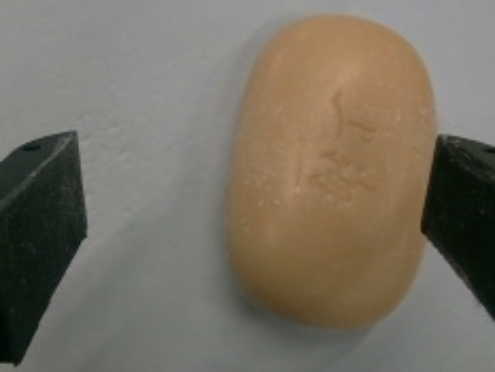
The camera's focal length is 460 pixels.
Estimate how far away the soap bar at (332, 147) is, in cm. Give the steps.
Actual span ≈ 8.8 cm
Endpoints: (315, 323), (346, 17)
Apparent span = √((346 − 315)² + (323 − 17)²) = 308 px
Depth = focal length × actual span / apparent span = 460 × 8.8 / 308 = 13.1 cm
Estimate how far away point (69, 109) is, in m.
0.15
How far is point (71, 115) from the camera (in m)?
0.15
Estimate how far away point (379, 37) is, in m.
0.13
